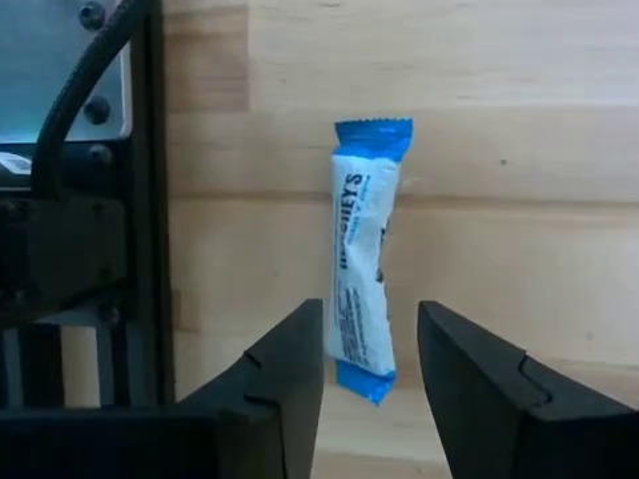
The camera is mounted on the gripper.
Q1. Tell me how far into the scene point (248, 261) sits, measured from the camera.
A1. 17.0 cm

Q2. Point (481, 379) is how far from the camera?
A2. 6.9 cm

Q3. Estimate, in the real 3D scene, the distance from point (550, 218) to point (48, 47).
A3. 18.0 cm

Q4. What's the distance between point (377, 112) and point (481, 379)?
A4. 10.8 cm

Q5. is the camera less than 10 cm away from point (48, 47)
A5. No

Q6. what depth is point (320, 67) at
A6. 15.6 cm

Q7. At what distance from the camera does point (551, 238) appear?
A7. 14.5 cm

Q8. Taking depth into account, what's the distance between point (551, 238) and point (248, 261)?
A8. 11.1 cm

